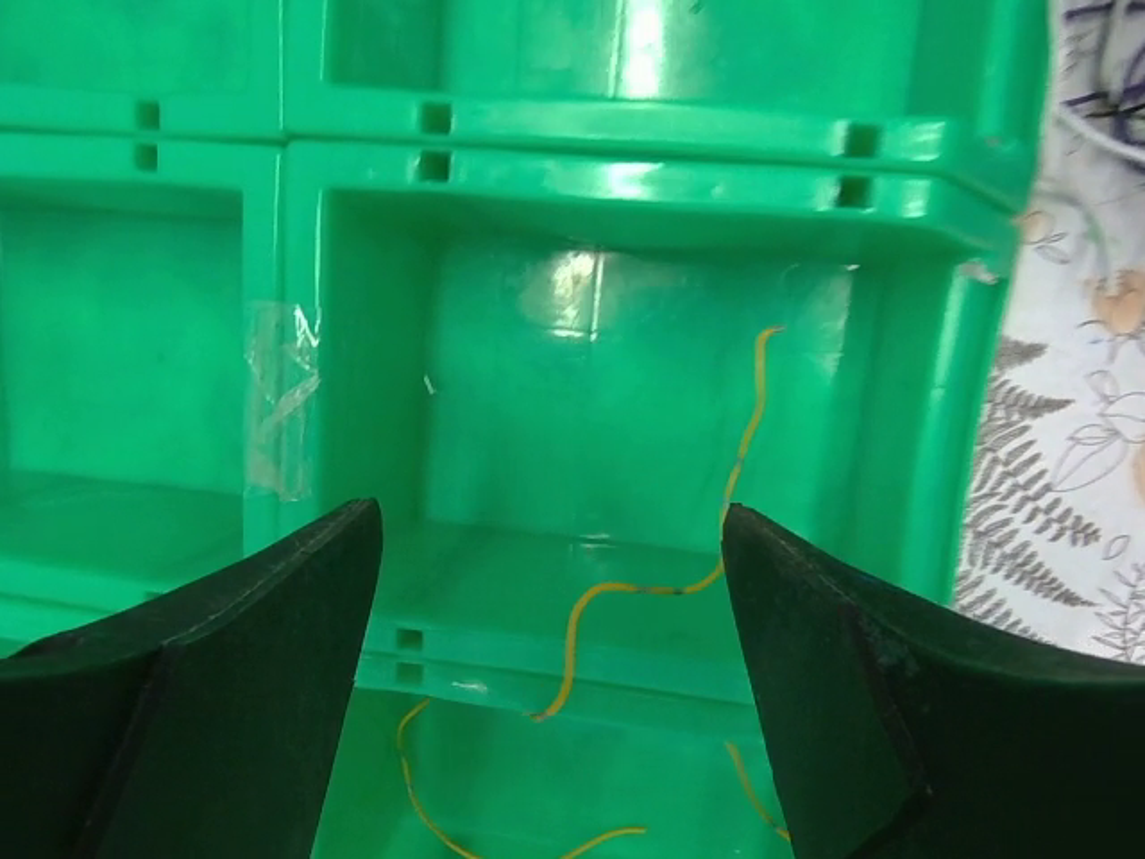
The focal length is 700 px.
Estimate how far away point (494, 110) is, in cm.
14.9
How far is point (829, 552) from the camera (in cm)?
23.0
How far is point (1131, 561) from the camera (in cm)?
22.2
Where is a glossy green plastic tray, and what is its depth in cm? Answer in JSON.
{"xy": [897, 85], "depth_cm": 20.6}
